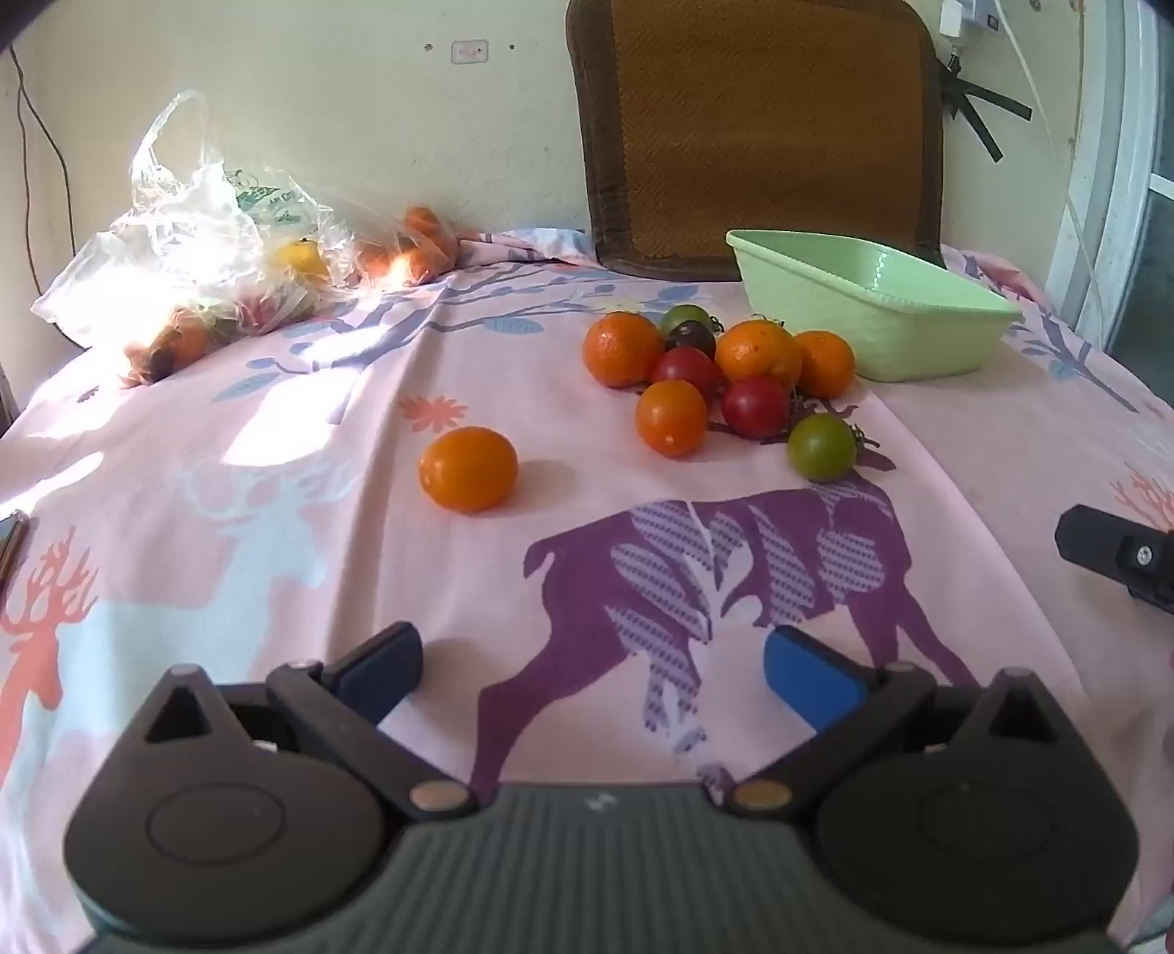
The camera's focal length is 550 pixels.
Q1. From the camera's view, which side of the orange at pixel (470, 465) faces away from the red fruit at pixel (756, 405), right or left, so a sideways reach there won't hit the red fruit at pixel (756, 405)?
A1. left

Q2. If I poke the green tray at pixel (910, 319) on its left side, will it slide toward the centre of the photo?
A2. no

